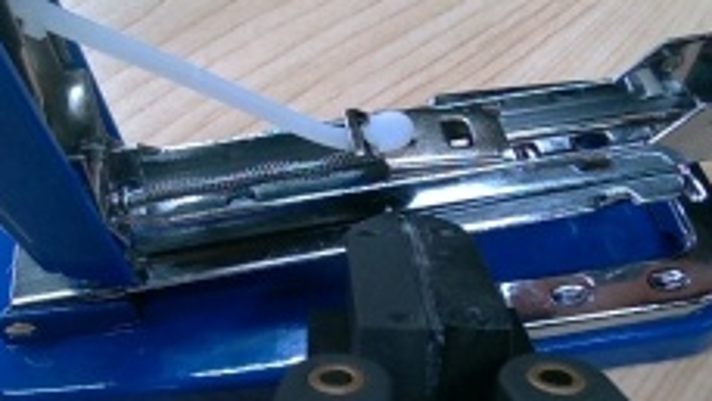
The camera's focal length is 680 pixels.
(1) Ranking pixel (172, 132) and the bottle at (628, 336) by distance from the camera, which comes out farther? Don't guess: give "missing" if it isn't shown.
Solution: missing
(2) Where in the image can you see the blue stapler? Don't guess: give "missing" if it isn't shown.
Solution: (169, 349)
